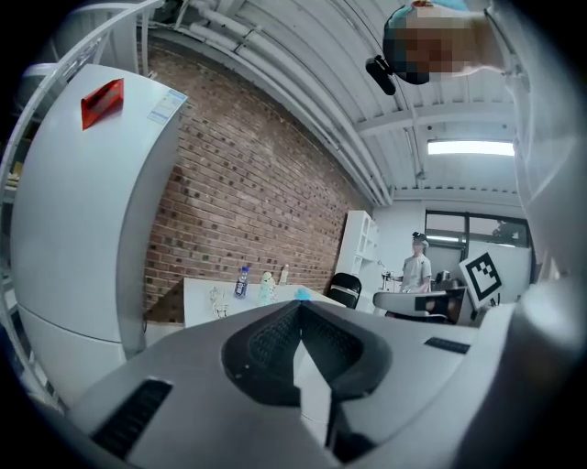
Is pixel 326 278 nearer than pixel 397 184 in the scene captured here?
Yes

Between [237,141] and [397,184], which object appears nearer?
[237,141]

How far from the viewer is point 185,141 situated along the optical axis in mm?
690

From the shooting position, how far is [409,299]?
0.483 feet

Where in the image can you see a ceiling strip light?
(470, 147)

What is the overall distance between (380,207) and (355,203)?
1.015m

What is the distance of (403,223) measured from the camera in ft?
8.032

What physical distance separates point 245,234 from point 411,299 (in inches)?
43.42

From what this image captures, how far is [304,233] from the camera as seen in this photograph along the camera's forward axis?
5.043 feet

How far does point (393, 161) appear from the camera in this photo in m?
1.886

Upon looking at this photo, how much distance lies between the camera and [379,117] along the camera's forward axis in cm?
121.2

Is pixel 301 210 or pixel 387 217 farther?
pixel 387 217

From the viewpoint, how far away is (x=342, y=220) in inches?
80.80

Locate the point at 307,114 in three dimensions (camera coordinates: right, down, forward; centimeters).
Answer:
(11.8, -124.2, 116.3)

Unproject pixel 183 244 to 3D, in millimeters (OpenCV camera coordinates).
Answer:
(-754, 58, 787)

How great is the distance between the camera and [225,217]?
3.161 ft

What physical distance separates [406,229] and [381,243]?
23.70 inches

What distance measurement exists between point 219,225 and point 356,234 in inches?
66.16
